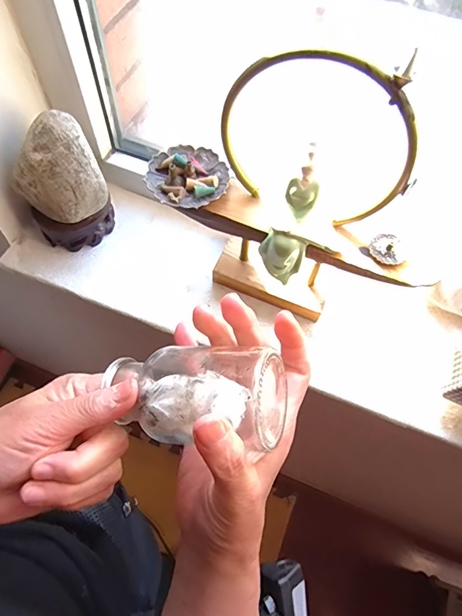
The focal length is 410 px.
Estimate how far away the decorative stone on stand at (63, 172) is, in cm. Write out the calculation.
Edges: (35, 117), (96, 246)
True size ~ 15.8 cm
Size in pixels = sqrt((96 - 35)**2 + (246 - 117)**2) = 143 px
Distance = focal length * true size / size in pixels = 410 * 15.8 / 143 = 45.3 cm
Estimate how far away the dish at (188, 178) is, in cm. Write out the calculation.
Edges: (144, 176), (229, 176)
True size ~ 8.4 cm
Size in pixels = 229 - 144 = 85 px
Distance = focal length * true size / size in pixels = 410 * 8.4 / 85 = 40.5 cm
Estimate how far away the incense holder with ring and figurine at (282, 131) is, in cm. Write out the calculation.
Edges: (311, 49), (311, 321)
True size ~ 25.3 cm
Size in pixels = 321 - 49 = 272 px
Distance = focal length * true size / size in pixels = 410 * 25.3 / 272 = 38.1 cm
